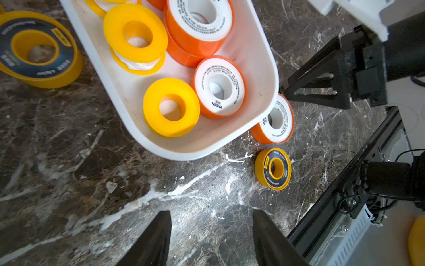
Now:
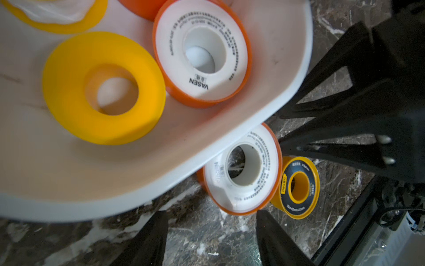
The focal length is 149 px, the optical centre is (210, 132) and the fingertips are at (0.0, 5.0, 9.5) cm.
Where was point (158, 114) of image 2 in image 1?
[195, 121]
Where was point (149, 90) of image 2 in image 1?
[191, 108]
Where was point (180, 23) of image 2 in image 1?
[207, 71]
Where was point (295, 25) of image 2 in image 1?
[270, 77]
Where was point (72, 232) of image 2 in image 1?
[139, 191]
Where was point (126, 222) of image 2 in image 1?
[169, 189]
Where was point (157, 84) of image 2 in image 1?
[195, 105]
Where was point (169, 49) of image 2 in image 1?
[201, 86]
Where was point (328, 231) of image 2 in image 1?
[302, 214]
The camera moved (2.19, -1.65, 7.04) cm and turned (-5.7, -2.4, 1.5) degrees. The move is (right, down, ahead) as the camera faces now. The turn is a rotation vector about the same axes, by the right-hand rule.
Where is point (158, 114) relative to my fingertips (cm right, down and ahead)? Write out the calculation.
Match in image 1: (195, 121)
Lens distortion: small
Without the rotation = (195, 121) rotated by (5.7, 2.4, -1.5) degrees = (201, 106)
Shift in x = 201 - 158 = 43 px
Pixels from centre = 201 - 210 = -9 px
Depth = (focal length * move right - pixels from centre * move ahead) / shift = (149 * 2.19 - (-9) * 7.04) / 43 = (326.31 - (-63.36)) / 43 = 389.67 / 43 = 9.1 cm
Right of the camera = (x - centre x) * depth / focal length = (158 - 210) * 9.1 / 149 = -3.2 cm
Down from the camera = (y - centre y) * depth / focal length = (114 - 132) * 9.1 / 149 = -1.1 cm
Offset = (right, down, depth) - fingertips = (-3.2, -1.1, 9.1) - (0.0, 5.0, 9.5) = (-3.2, -6.1, -0.4) cm
Between the fingers? no
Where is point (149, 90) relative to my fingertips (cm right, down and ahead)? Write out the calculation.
Match in image 1: (191, 108)
Lens distortion: small
Without the rotation = (191, 108) rotated by (5.7, 2.4, -1.5) degrees = (196, 93)
Shift in x = 196 - 149 = 47 px
Pixels from centre = 196 - 210 = -14 px
Depth = (focal length * move right - pixels from centre * move ahead) / shift = (149 * 2.19 - (-14) * 7.04) / 47 = (326.31 - (-98.56)) / 47 = 424.87 / 47 = 9.0 cm
Right of the camera = (x - centre x) * depth / focal length = (149 - 210) * 9.0 / 149 = -3.7 cm
Down from the camera = (y - centre y) * depth / focal length = (90 - 132) * 9.0 / 149 = -2.5 cm
Offset = (right, down, depth) - fingertips = (-3.7, -2.5, 9.0) - (0.0, 5.0, 9.5) = (-3.7, -7.5, -0.5) cm
Between the fingers? no
